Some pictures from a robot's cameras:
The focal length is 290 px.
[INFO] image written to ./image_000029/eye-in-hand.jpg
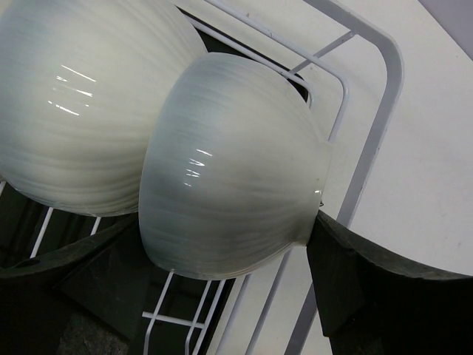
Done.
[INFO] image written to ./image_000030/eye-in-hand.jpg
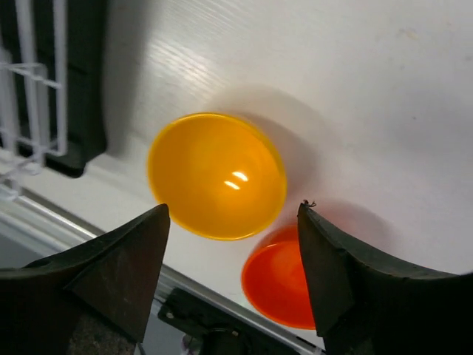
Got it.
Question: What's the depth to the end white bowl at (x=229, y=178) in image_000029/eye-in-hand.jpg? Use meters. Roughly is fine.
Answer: That's 0.10 metres.

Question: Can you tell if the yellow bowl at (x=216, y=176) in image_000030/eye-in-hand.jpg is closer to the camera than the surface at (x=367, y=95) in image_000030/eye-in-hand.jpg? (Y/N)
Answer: N.

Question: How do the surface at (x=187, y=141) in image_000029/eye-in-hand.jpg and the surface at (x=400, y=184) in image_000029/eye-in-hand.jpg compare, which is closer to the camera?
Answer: The surface at (x=187, y=141) in image_000029/eye-in-hand.jpg is in front.

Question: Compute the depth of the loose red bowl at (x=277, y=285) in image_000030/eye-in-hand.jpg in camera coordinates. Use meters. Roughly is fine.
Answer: Estimated at 0.30 metres.

